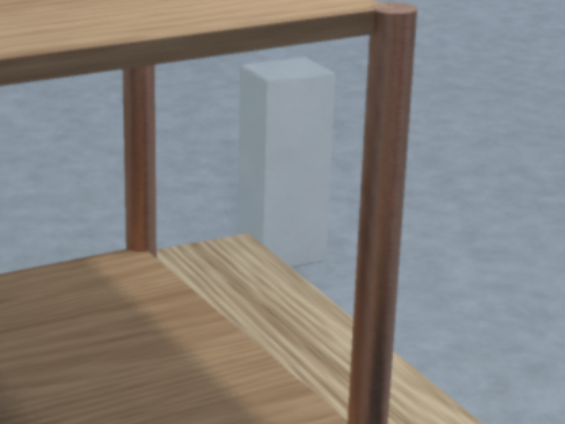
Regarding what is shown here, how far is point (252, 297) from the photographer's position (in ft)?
4.51

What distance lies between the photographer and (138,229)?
35.50 inches

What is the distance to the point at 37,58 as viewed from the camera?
1.788 ft

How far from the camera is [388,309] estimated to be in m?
0.67

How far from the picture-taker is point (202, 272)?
1.42 metres
